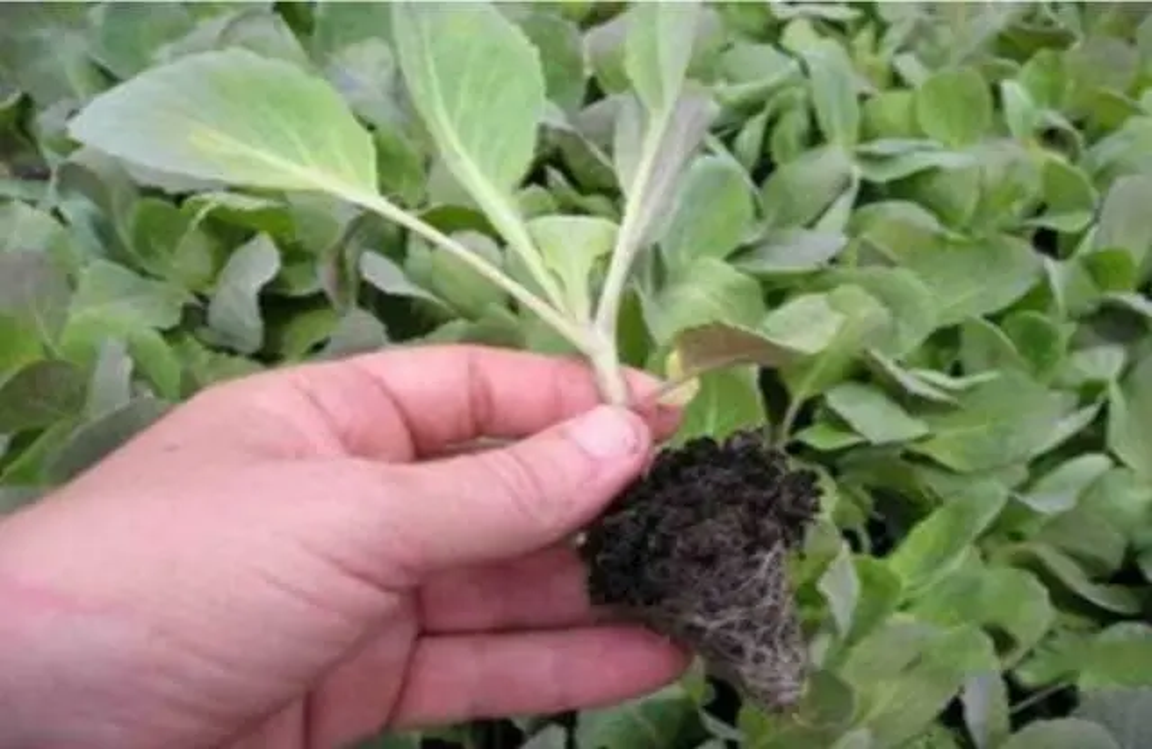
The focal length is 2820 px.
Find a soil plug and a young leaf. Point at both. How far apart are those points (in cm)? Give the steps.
Soil plug: at (711, 559), depth ≈ 57.5 cm
Young leaf: at (234, 125), depth ≈ 60.9 cm
Offset across the image ≈ 13.7 cm
Depth offset = 60.9 − 57.5 = 3.4 cm
Distance = √(offset across the image² + depth offset²) = √(13.7² + 3.4²) = 14.1 cm
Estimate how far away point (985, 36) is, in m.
0.83
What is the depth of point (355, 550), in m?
0.56
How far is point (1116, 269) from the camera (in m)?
0.72
